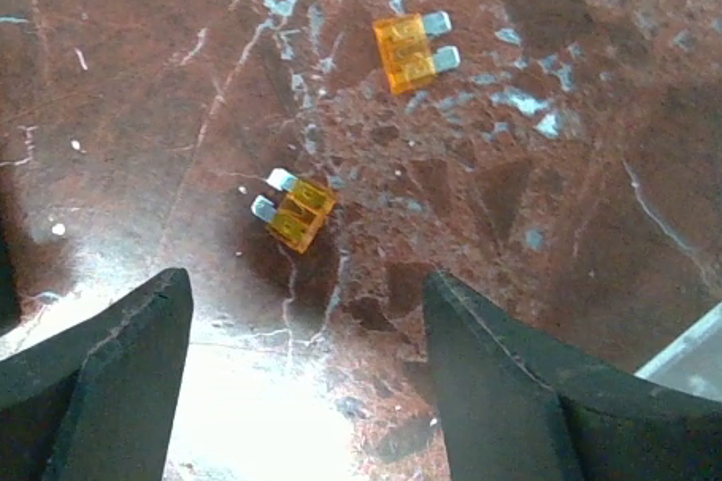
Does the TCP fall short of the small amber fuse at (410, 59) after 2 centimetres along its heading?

yes

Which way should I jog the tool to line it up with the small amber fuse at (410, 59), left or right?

right

